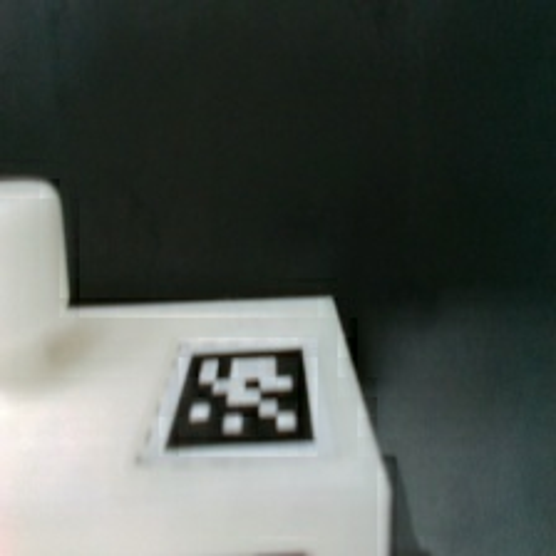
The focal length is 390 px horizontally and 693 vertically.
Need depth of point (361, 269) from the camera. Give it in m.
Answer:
0.088
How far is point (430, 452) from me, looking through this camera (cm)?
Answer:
9.4
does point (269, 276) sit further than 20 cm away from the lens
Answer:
No
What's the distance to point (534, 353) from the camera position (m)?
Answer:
0.089
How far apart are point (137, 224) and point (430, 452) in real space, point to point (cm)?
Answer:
7.4
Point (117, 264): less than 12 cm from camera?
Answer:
Yes
